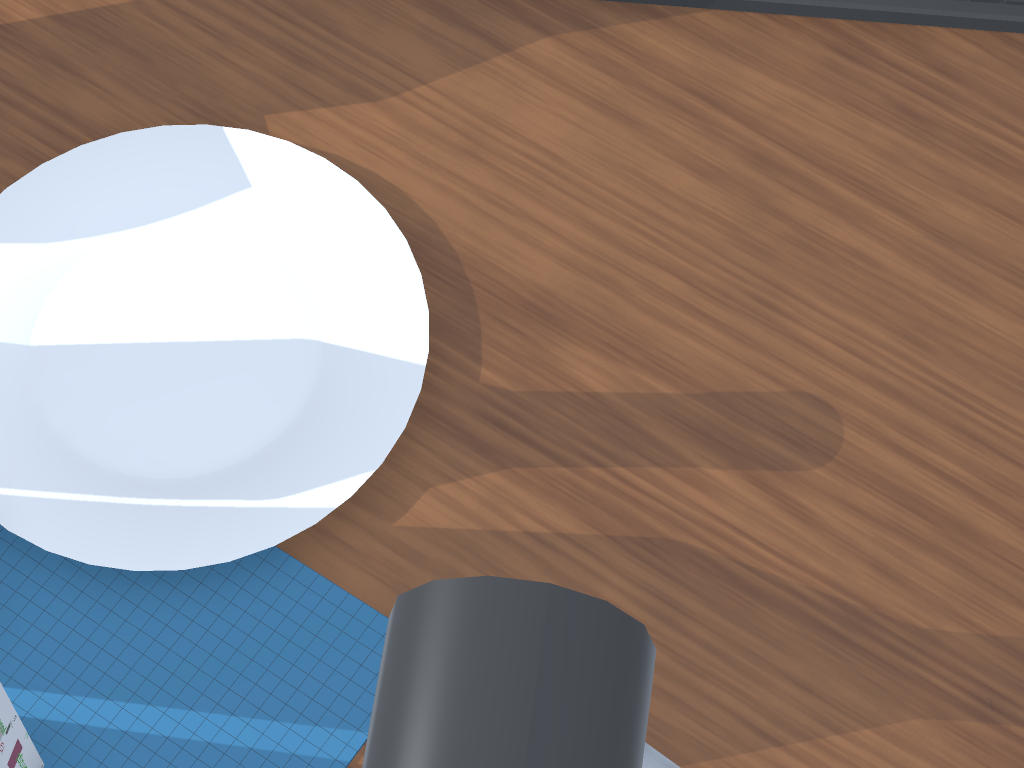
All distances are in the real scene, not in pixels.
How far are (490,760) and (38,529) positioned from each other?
50.4 cm

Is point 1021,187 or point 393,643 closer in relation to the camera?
point 393,643

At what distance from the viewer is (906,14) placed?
52.10 inches

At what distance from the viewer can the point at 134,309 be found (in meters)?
1.246

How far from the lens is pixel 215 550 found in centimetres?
116.9

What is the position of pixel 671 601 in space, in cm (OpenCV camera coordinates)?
(7.6, 10.4, 117.1)

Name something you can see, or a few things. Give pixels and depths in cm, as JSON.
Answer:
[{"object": "plate", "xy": [197, 346], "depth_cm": 123.6}]

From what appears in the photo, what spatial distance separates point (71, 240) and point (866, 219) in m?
0.413

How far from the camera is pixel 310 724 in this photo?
1142 millimetres

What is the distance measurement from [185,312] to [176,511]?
0.116m

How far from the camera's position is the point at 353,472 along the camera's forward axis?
1.189 metres

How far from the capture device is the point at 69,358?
4.046 feet

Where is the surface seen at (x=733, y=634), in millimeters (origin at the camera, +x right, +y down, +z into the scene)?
(105, 119, 1163)

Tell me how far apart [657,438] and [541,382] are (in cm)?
6.6

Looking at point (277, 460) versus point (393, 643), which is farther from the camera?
point (277, 460)

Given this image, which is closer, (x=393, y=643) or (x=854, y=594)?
(x=393, y=643)

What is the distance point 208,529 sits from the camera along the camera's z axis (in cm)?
117.7

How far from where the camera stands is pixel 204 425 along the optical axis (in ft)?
3.982
